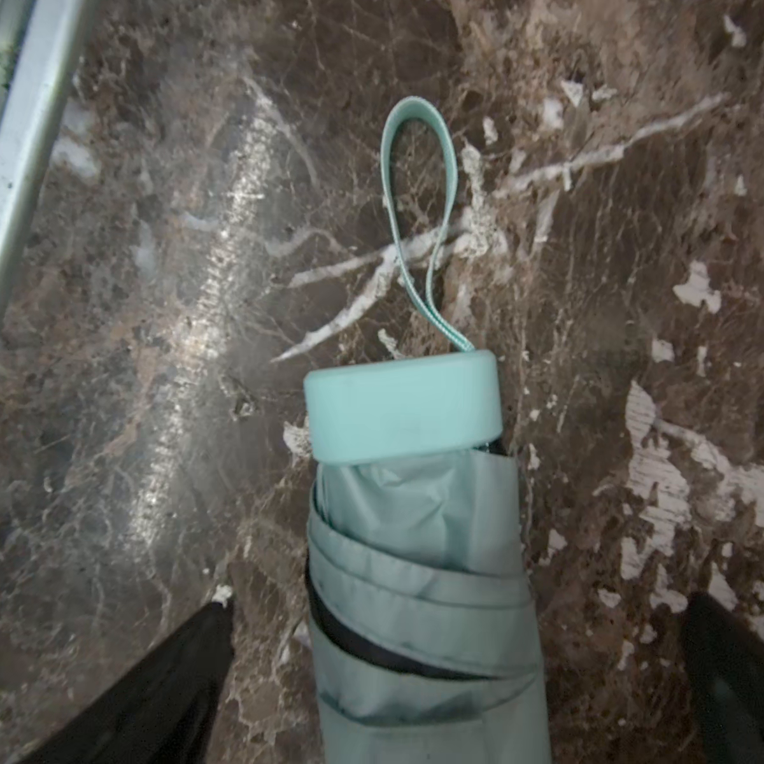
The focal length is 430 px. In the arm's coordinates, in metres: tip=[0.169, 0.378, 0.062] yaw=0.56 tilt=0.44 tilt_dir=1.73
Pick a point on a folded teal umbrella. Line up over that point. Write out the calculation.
Folded teal umbrella: pixel (419, 561)
Spot straight below the gripper: (447, 599)
Gap right in the image ≈ -0.006 m
Gap up in the image ≈ 0.007 m
Image right, in the arm's axes = (cos(yaw), sin(yaw)) = (cos(0.56), sin(0.56)) = (0.847, 0.531)
Image up, in the arm's axes = (-sin(yaw), cos(yaw)) = (-0.531, 0.847)
Move = gap right × image right + gap up × image up = -0.006 × (0.847, 0.531) + 0.007 × (-0.531, 0.847) = (-0.009, 0.003) m
Goal = tip + move = (0.169, 0.378) + (-0.009, 0.003) = (0.160, 0.381) m
Length of the move = √((-0.009)² + 0.003²) = 0.009 m
Already lined up (within 0.02 m)? 0.009 < 0.02, so yes
